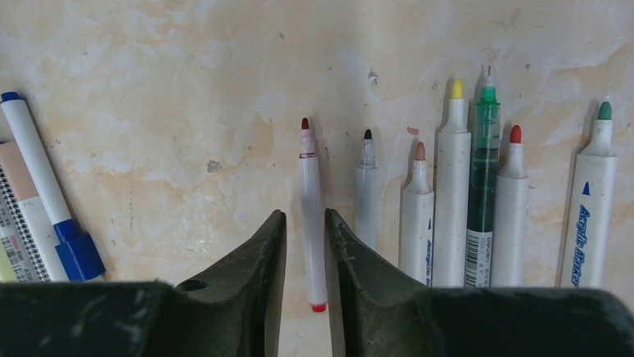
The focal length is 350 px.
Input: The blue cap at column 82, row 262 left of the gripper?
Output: yes
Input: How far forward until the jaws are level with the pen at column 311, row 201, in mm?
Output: 11
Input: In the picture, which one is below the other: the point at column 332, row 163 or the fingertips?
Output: the fingertips
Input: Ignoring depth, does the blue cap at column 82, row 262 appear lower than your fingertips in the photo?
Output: yes
